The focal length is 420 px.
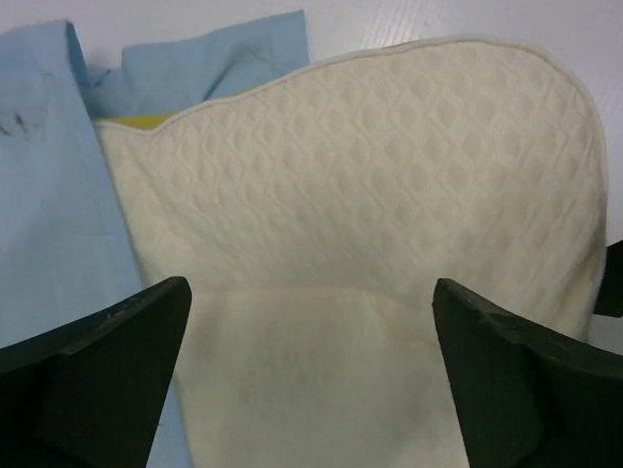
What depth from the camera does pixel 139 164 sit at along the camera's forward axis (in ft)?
0.793

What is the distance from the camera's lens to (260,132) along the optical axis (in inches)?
8.72

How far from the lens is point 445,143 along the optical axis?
198 mm

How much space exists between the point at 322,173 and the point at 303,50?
113 mm

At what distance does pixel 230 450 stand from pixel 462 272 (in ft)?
0.518

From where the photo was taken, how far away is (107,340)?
98 millimetres

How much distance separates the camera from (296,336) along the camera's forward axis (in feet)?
0.734

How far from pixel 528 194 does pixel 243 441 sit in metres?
0.194

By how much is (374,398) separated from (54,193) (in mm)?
217

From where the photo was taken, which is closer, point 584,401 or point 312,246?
point 584,401

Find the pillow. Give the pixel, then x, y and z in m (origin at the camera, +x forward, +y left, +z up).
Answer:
(376, 191), at (0.204, -0.032, 0.021)

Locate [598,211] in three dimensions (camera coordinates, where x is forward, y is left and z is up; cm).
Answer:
(18.7, -13.3, 1.0)

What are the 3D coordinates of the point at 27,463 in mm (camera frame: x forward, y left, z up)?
(74, 50, -40)

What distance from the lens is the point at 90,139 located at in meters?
0.246

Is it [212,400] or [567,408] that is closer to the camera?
[567,408]

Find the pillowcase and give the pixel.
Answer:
(33, 191)

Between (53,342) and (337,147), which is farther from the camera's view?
(337,147)

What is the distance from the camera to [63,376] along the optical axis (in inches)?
3.24

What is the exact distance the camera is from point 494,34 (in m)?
0.279
